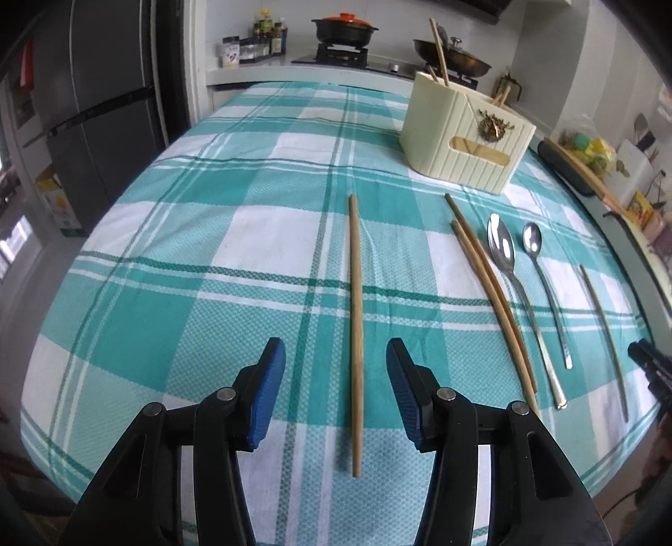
Operator: Say the depth of the point at (143, 321). Measure in inches.
Robot: 5.7 inches
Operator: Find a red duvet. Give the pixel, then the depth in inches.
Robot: not found
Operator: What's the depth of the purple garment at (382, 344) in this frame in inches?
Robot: not in view
Operator: Where in the image can you see a wooden chopstick?
Robot: (356, 336)
